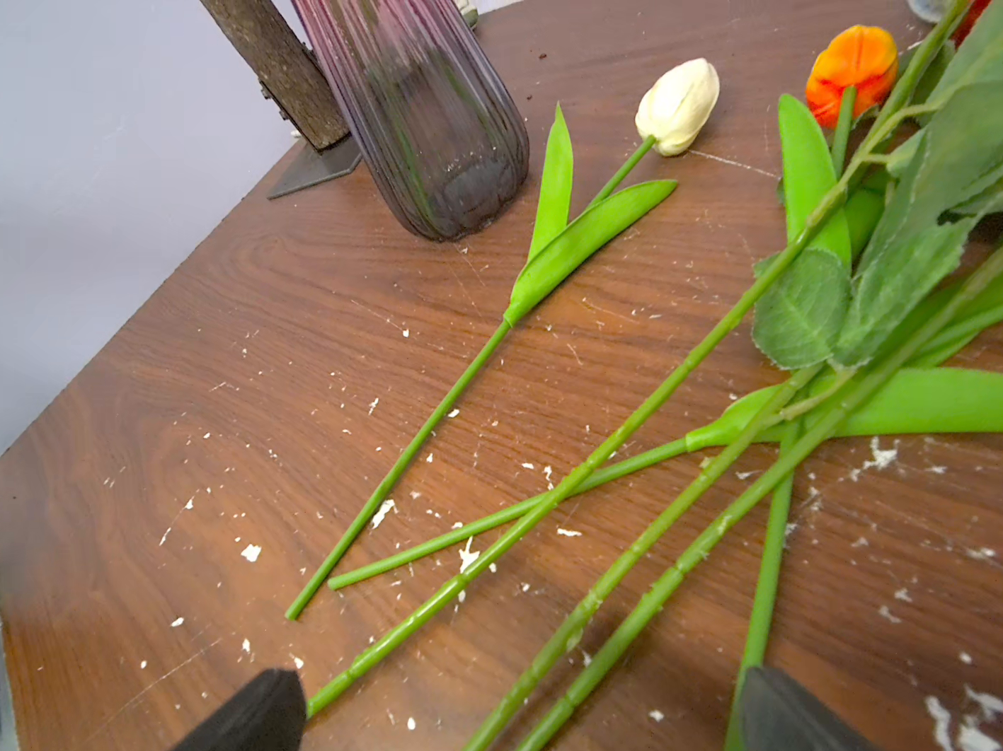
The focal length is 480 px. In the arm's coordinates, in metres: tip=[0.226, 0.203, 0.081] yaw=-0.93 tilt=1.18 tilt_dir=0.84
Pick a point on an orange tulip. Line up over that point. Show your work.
Orange tulip: pixel (858, 60)
Spot straight below the gripper: (598, 743)
Error right in the image ≈ 0.152 m
Error up in the image ≈ 0.217 m
Image right, in the arm's axes = (cos(yaw), sin(yaw)) = (cos(-0.93), sin(-0.93)) = (0.598, -0.802)
Image up, in the arm's axes = (-sin(yaw), cos(yaw)) = (0.802, 0.598)
Move = error right × image right + error up × image up = 0.152 × (0.598, -0.802) + 0.217 × (0.802, 0.598) = (0.265, 0.008) m
Goal = tip + move = (0.226, 0.203) + (0.265, 0.008) = (0.491, 0.211) m
Length of the move = √(0.265² + 0.008²) = 0.265 m
Lined up already (within 0.02 m)? 0.265 ≥ 0.02, so no
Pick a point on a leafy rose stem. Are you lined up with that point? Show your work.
Leafy rose stem: pixel (707, 543)
Spot straight below the gripper: (598, 743)
Error right in the image ≈ 0.044 m
Error up in the image ≈ 0.047 m
Image right, in the arm's axes = (cos(yaw), sin(yaw)) = (cos(-0.93), sin(-0.93)) = (0.598, -0.802)
Image up, in the arm's axes = (-sin(yaw), cos(yaw)) = (0.802, 0.598)
Move = error right × image right + error up × image up = 0.044 × (0.598, -0.802) + 0.047 × (0.802, 0.598) = (0.064, -0.007) m
Goal = tip + move = (0.226, 0.203) + (0.064, -0.007) = (0.290, 0.196) m
Length of the move = √(0.064² + (-0.007)²) = 0.064 m
Lined up (within 0.02 m)? 0.064 ≥ 0.02, so no
